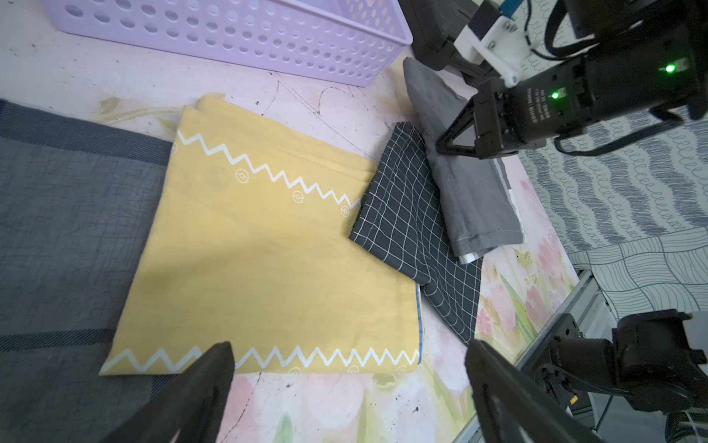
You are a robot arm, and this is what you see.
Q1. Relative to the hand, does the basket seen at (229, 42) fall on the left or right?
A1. Left.

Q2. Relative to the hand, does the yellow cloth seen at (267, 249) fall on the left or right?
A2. Left.

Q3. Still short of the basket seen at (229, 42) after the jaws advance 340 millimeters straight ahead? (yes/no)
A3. No.

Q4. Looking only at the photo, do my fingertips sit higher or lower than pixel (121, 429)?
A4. Higher.

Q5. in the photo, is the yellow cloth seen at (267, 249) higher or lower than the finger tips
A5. Higher.

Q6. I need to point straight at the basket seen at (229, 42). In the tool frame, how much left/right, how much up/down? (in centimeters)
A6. Left: 11.4 centimeters, up: 11.9 centimeters.

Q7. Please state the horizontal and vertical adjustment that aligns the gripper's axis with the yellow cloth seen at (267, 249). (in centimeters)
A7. Left: 6.7 centimeters, down: 2.6 centimeters.

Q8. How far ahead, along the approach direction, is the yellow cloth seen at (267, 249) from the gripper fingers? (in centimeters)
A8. 10.7 centimeters.

